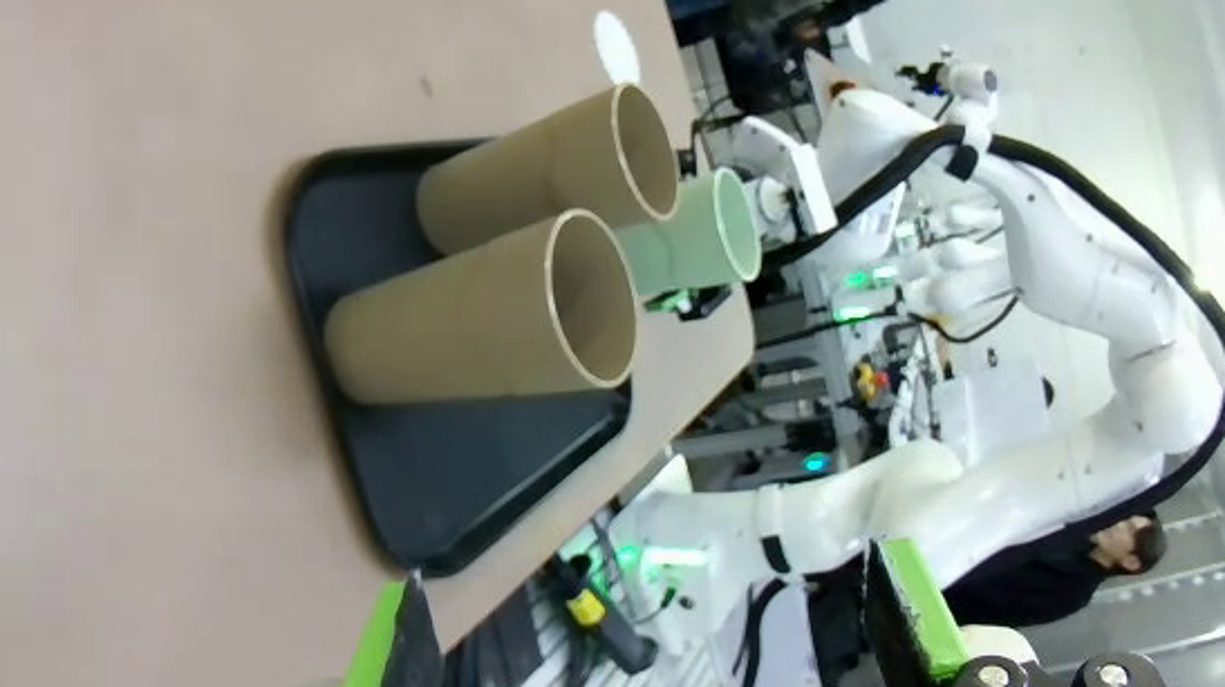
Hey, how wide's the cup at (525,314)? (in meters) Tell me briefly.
To grasp the cup at (525,314), the gripper must open about 0.066 meters.
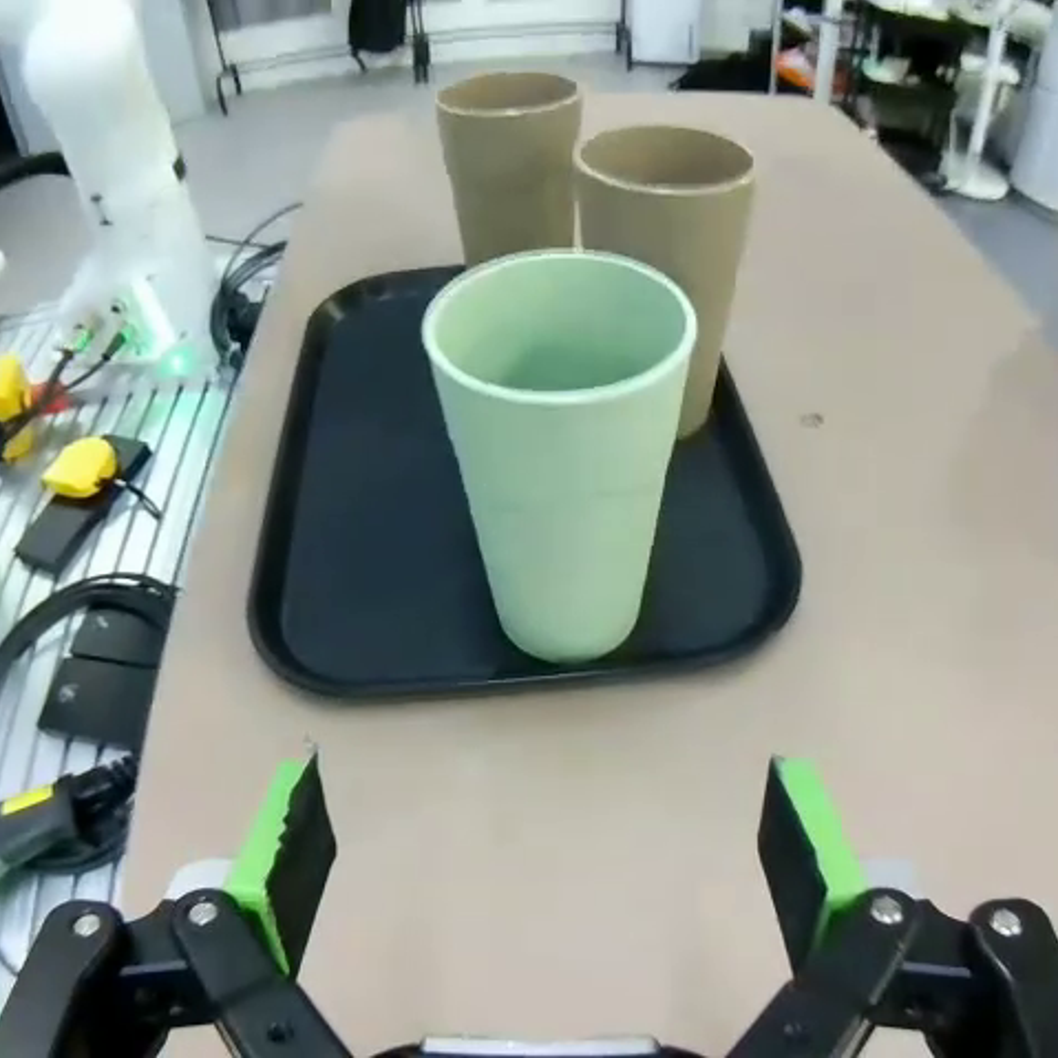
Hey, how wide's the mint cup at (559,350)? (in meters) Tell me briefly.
To grasp the mint cup at (559,350), the gripper must open about 0.071 meters.
